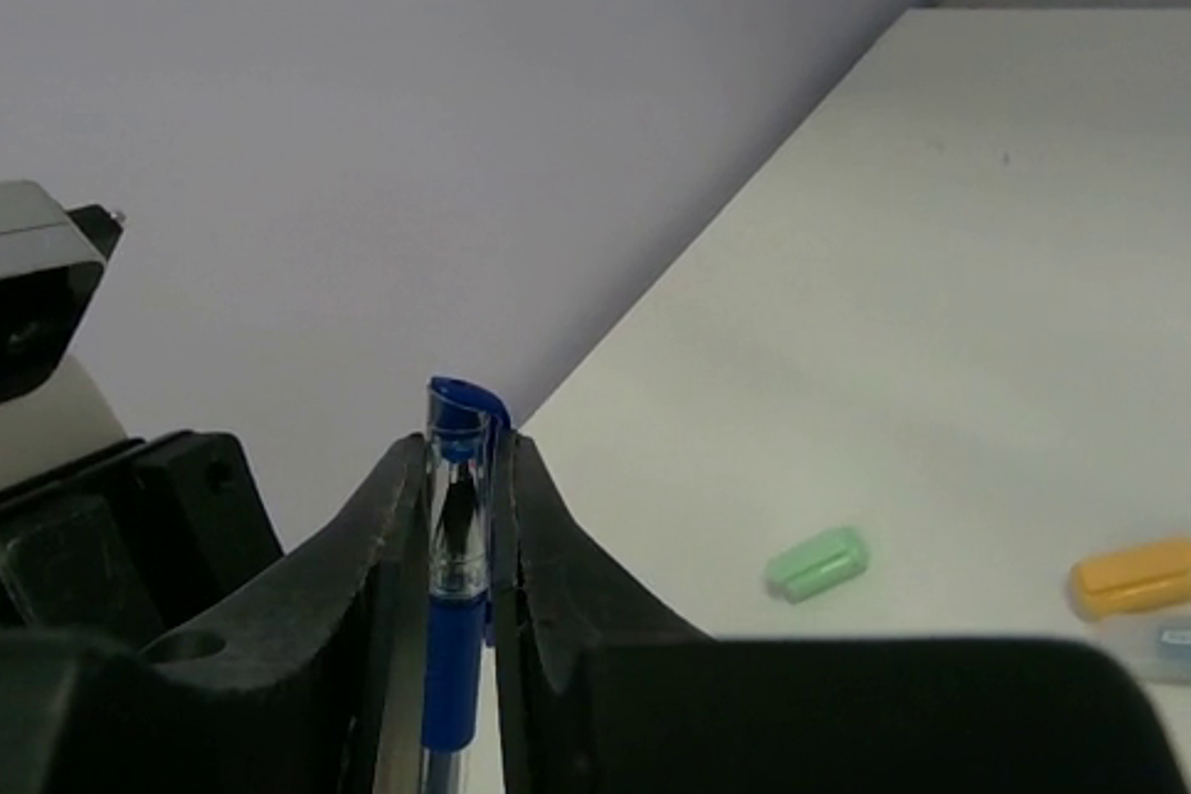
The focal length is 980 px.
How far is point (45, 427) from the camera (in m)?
0.202
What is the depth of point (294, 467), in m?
0.664
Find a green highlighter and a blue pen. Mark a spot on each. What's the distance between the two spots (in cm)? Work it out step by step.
Green highlighter: at (827, 558), depth ≈ 45.8 cm
Blue pen: at (464, 415), depth ≈ 14.3 cm
Difference across the image ≈ 18.4 cm
Depth difference = 45.8 - 14.3 = 31.5 cm
Distance = sqrt(difference across the image^2 + depth difference^2) = sqrt(18.4^2 + 31.5^2) = 36.5 cm
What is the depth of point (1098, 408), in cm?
44.1
